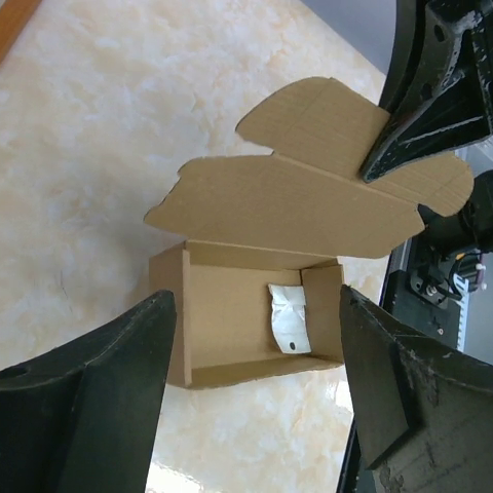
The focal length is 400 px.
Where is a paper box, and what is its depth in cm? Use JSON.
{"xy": [264, 220], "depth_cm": 25.9}
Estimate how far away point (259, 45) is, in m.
0.523
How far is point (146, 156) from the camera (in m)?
0.393
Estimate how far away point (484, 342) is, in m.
0.558
